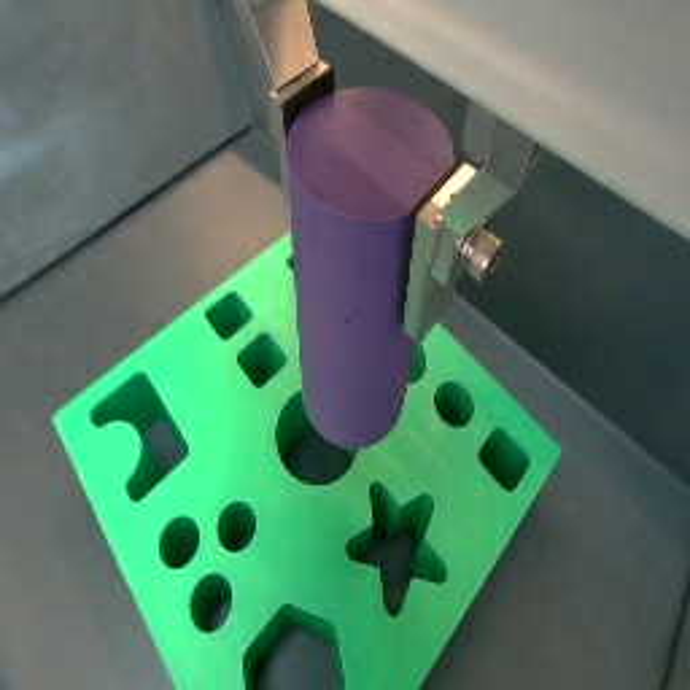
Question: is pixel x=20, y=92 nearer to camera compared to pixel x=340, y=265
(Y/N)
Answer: N

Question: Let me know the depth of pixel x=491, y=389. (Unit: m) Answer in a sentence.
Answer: The camera is separated from pixel x=491, y=389 by 0.29 m.

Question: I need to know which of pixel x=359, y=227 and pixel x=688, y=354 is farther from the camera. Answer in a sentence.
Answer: In terms of distance to the camera, between pixel x=359, y=227 and pixel x=688, y=354 the larger belongs to pixel x=688, y=354.

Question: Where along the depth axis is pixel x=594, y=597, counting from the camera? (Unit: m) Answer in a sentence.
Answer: The camera sees pixel x=594, y=597 at a depth of 0.27 m.

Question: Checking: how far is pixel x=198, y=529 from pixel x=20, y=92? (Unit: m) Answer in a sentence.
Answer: Measured in 3D, the distance from pixel x=198, y=529 to pixel x=20, y=92 is 0.34 m.

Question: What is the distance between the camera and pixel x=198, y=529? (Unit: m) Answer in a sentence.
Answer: Pixel x=198, y=529 is at a depth of 0.24 m.

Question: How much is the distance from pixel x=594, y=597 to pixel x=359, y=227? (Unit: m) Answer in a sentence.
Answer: Between pixel x=594, y=597 and pixel x=359, y=227, the distance is 0.27 m.

